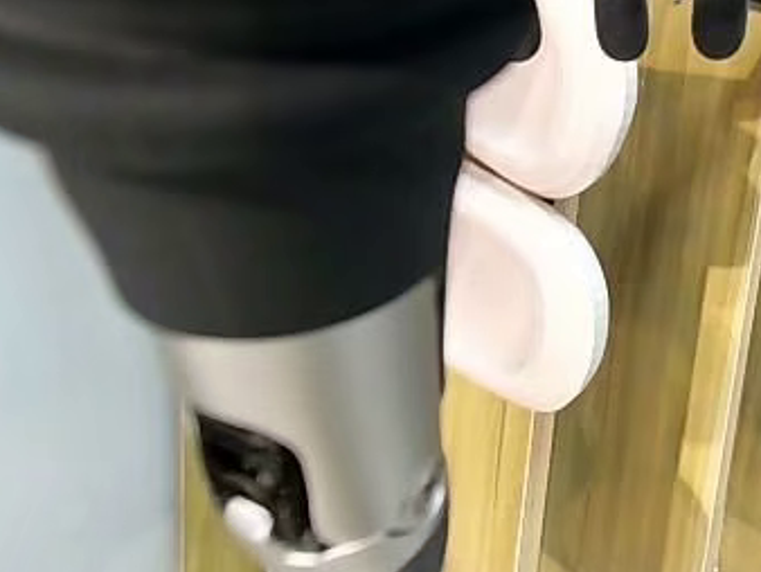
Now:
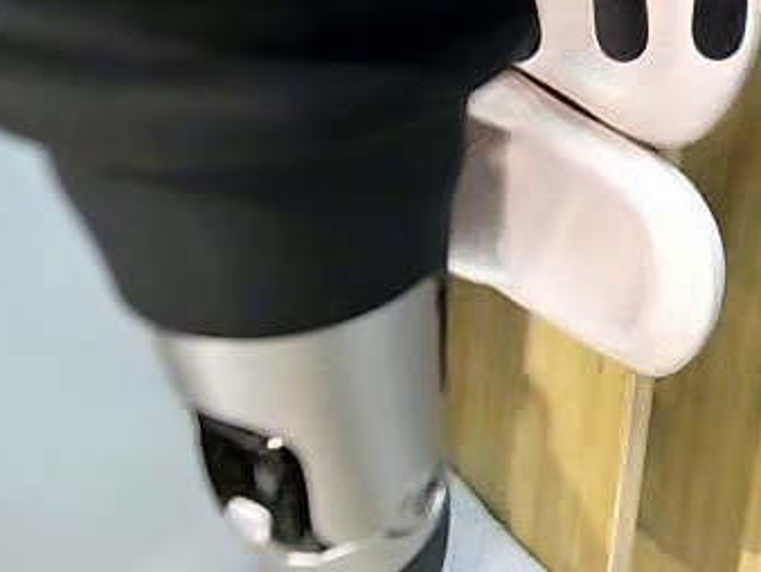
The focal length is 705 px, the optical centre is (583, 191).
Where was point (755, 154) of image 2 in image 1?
[671, 199]
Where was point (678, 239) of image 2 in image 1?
[575, 291]
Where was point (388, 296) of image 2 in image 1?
on the gripper
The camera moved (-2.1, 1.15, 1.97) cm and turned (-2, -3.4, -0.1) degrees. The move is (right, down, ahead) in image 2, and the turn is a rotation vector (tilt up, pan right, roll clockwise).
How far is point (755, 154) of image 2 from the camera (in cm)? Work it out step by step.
Same point in image 1: (671, 199)
Lens distortion: small
Without the rotation = (671, 199) rotated by (2, 3.4, 0.1) degrees = (714, 175)
Disparity in x = 714 - 755 = -41 px
Pixels from centre = 714 - 583 = 131 px
Depth = (focal length * move right - pixels from centre * move ahead) / disparity = (705 * (-2.1) - 131 * 1.97) / (-41) = (-1480.5 - 258.07) / (-41) = -1738.57 / (-41) = 42.4 cm
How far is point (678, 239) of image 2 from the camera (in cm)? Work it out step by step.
Same point in image 1: (575, 291)
Lens distortion: small
Without the rotation = (575, 291) rotated by (2, 3.4, 0.1) degrees = (617, 266)
Disparity in x = 617 - 678 = -61 px
Pixels from centre = 617 - 583 = 34 px
Depth = (focal length * move right - pixels from centre * move ahead) / disparity = (705 * (-2.1) - 34 * 1.97) / (-61) = (-1480.5 - 66.98) / (-61) = -1547.48 / (-61) = 25.4 cm
